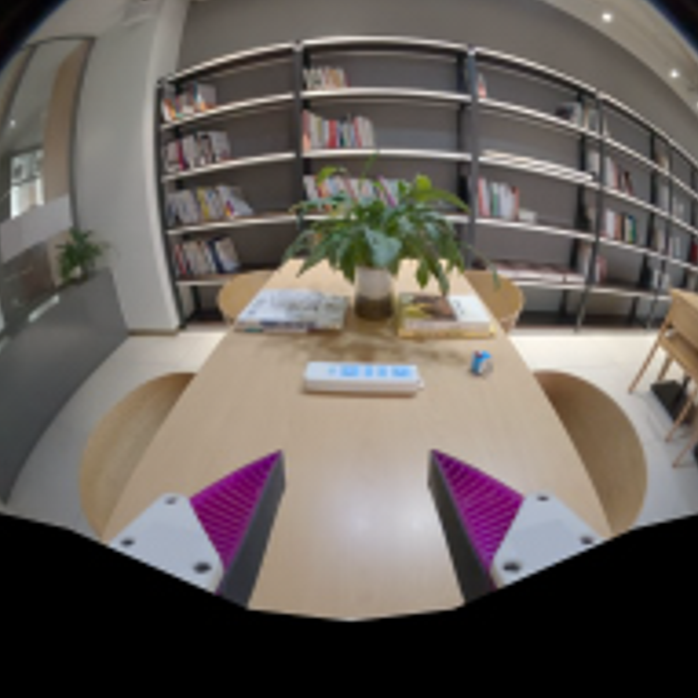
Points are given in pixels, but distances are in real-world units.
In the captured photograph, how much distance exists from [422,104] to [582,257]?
1.706 m

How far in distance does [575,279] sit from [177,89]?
342.3 cm

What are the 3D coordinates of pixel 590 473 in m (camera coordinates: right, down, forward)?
(0.490, 0.264, 0.471)

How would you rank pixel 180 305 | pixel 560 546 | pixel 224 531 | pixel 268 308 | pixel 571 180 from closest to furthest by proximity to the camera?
pixel 560 546
pixel 224 531
pixel 268 308
pixel 571 180
pixel 180 305

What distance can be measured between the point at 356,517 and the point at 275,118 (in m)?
2.323

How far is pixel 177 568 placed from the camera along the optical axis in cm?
6.2

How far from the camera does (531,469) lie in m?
0.376

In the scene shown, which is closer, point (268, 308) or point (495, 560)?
point (495, 560)

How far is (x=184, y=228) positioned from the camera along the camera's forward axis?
1.929 meters

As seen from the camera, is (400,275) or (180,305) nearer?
(400,275)

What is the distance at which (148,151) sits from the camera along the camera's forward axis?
5.053ft

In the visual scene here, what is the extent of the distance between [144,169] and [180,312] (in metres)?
1.163

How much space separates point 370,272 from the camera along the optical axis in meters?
0.717

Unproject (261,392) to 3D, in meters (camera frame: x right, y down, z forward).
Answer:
(-0.155, 0.079, 0.550)

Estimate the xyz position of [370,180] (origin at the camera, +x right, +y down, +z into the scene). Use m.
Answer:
(0.144, -1.109, 1.909)

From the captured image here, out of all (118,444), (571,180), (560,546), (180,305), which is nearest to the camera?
(560,546)

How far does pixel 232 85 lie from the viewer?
62.33 inches

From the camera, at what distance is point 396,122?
1740 millimetres

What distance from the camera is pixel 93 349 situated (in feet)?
5.975

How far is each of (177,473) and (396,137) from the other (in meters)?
2.212

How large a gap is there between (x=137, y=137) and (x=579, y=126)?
10.132 feet

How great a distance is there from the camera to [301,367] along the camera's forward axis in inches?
24.17

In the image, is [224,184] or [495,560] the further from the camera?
[224,184]
